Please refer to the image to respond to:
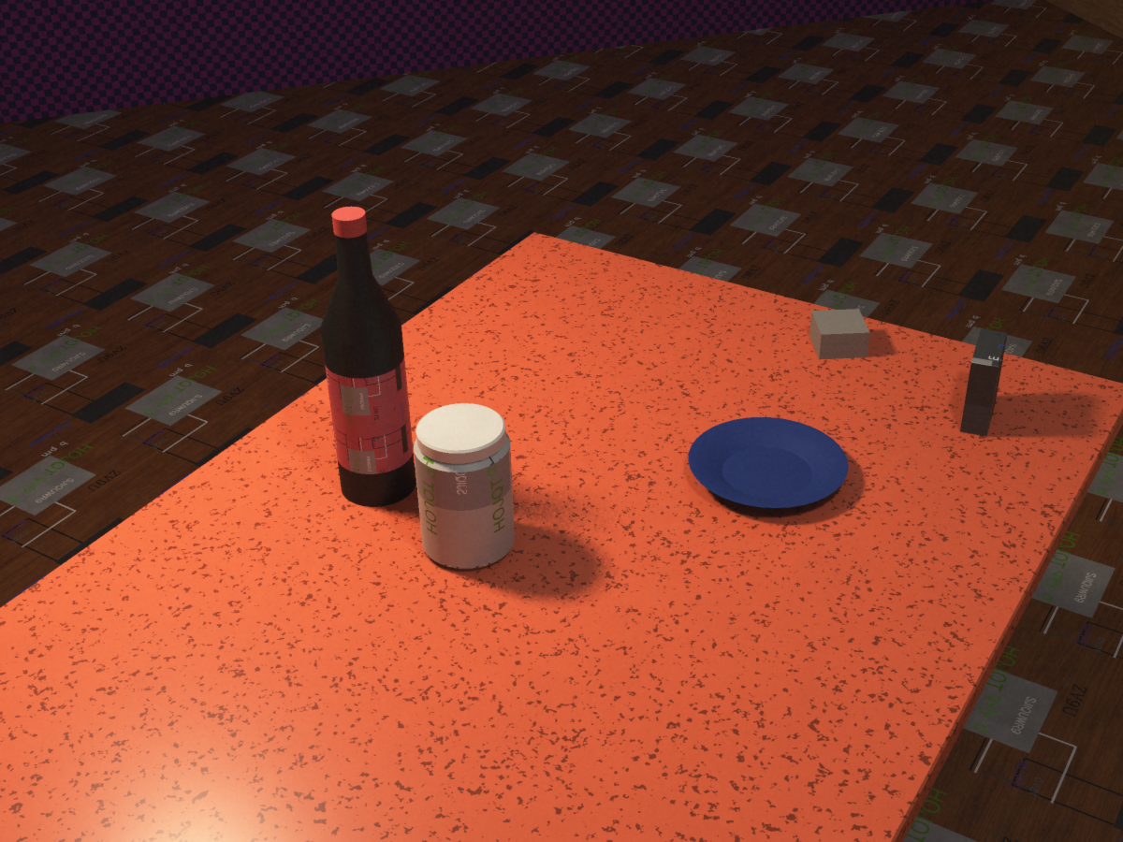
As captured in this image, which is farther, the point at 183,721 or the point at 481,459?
the point at 481,459

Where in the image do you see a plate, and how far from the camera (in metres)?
(767, 462), 1.461 metres

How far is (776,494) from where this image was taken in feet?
4.641

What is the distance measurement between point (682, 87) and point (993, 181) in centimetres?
110.2

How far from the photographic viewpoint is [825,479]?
4.663ft

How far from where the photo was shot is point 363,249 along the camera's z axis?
50.91 inches

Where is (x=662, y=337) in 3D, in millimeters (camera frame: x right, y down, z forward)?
(119, -99, 1688)

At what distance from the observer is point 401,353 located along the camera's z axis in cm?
135.5

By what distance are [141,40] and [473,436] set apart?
11.581 ft

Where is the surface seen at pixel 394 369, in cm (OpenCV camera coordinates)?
(-15.8, -4.9, 134.8)

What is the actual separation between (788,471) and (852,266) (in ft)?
6.963

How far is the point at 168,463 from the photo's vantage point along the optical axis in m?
2.819

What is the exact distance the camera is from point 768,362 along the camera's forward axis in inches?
64.35

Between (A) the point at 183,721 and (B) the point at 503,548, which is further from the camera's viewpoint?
(B) the point at 503,548

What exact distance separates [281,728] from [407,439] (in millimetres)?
342

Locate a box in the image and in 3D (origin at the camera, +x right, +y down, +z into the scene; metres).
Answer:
[983,382], at (0.434, -0.040, 1.467)

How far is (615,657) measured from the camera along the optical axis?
122.8cm

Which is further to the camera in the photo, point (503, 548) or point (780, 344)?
point (780, 344)

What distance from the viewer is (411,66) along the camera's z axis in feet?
15.342
